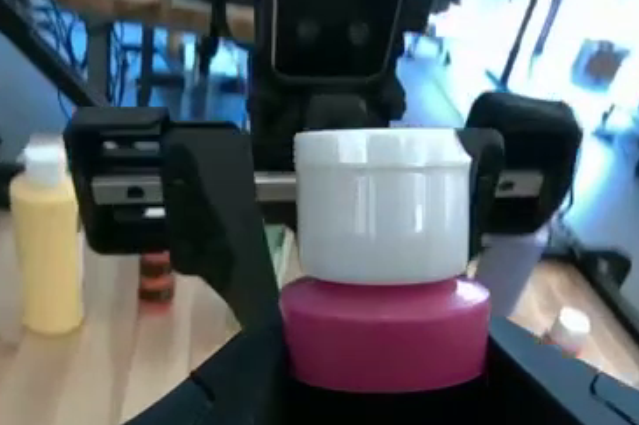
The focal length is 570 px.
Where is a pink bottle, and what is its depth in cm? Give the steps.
Position in the image: (386, 319)
Edges: (287, 341), (485, 341)
Apparent span = 485 - 287 = 198 px
Real span ≈ 2.9 cm
Depth = focal length · real span / apparent span = 570 · 2.9 / 198 = 8.3 cm
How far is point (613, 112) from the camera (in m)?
4.34
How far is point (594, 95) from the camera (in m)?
4.58
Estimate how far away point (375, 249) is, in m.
0.08
